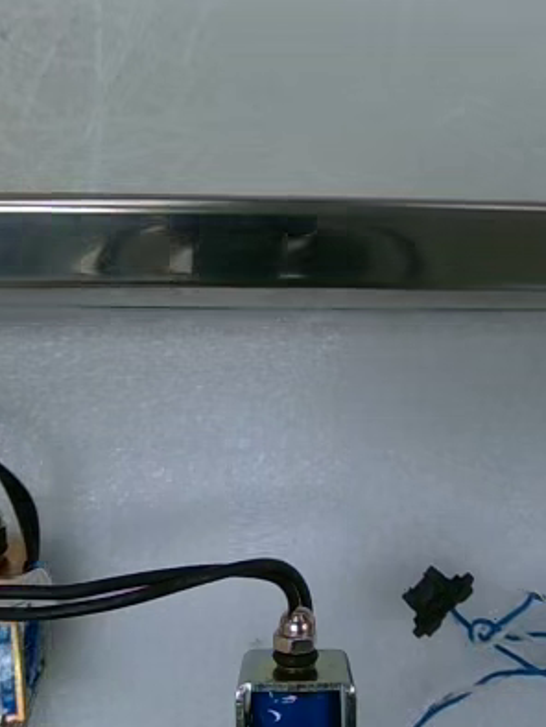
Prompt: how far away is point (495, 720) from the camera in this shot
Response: ~14.9 cm

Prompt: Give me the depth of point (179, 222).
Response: ~10.2 cm

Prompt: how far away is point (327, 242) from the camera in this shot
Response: ~10.5 cm

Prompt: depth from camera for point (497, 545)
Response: ~14.1 cm

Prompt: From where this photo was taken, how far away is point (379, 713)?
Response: ~14.7 cm

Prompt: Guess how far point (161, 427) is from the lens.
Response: ~13.3 cm

